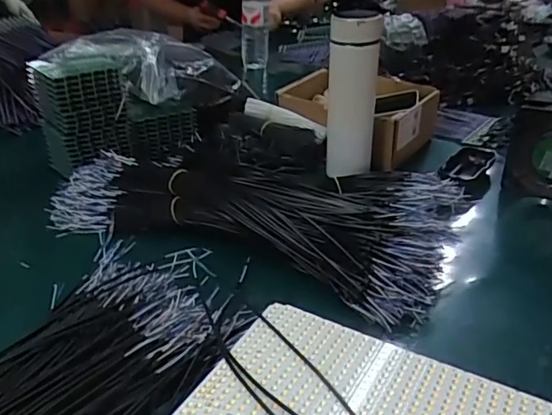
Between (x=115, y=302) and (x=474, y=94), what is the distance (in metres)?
0.848

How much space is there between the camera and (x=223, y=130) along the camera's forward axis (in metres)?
0.849

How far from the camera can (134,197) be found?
25.23 inches

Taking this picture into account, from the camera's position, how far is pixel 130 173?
0.666 meters

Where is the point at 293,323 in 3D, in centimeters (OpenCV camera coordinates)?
(1.4, 9.6, 42.3)

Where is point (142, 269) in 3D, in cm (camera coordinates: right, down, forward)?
(-13.1, 6.1, 50.3)

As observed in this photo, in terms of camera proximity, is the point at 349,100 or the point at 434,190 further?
the point at 349,100

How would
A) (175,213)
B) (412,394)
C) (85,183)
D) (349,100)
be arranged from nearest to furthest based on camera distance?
(412,394)
(175,213)
(85,183)
(349,100)

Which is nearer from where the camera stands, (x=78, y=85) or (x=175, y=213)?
(x=175, y=213)

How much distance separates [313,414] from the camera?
1.123 ft

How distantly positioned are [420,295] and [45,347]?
0.330 metres

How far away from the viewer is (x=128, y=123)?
764 mm

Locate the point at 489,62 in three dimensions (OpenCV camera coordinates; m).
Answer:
(0.431, -0.293, 1.033)

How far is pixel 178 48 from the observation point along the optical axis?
80.3 centimetres

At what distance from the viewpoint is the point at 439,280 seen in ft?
1.649

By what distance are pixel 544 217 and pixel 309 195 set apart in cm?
33.5

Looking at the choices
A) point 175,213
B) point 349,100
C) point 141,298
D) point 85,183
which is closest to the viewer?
point 141,298

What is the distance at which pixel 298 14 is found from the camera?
91.20 inches

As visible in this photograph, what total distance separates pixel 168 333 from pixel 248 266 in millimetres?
138

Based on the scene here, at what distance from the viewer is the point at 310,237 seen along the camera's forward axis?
539 millimetres

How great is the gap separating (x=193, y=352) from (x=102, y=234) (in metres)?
0.251

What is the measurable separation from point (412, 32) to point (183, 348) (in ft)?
3.182

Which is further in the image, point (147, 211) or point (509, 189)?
point (509, 189)
